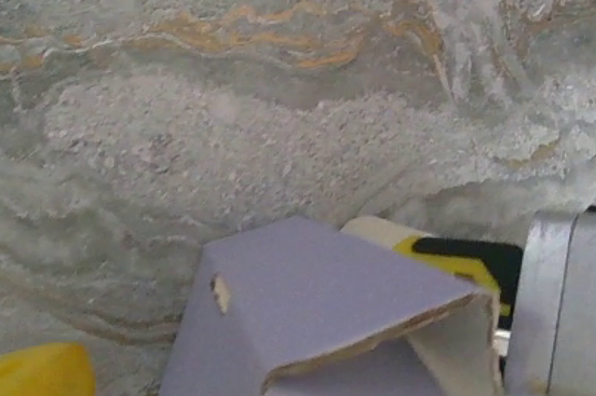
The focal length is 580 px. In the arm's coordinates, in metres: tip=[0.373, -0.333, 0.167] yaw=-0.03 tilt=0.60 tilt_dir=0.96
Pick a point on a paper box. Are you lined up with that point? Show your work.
Paper box: pixel (317, 393)
Where the gripper would land if lowered vertically: (229, 261)
Offset right in the picture ≈ -0.004 m
Offset up in the picture ≈ -0.006 m
Picture right, in the arm's axes = (cos(yaw), sin(yaw)) = (cos(-0.03), sin(-0.03)) = (1.000, -0.030)
Picture up, in the arm's axes = (-sin(yaw), cos(yaw)) = (0.030, 1.000)
Move = offset right · picture right + offset up · picture up = -0.004 · (1.000, -0.030) + (-0.006) · (0.030, 1.000) = (-0.004, -0.006) m
Target = tip + move = (0.373, -0.333) + (-0.004, -0.006) = (0.369, -0.339) m
Length of the move = √((-0.004)² + (-0.006)²) = 0.007 m
Lined up (within 0.02 m)? 0.007 < 0.02, so yes
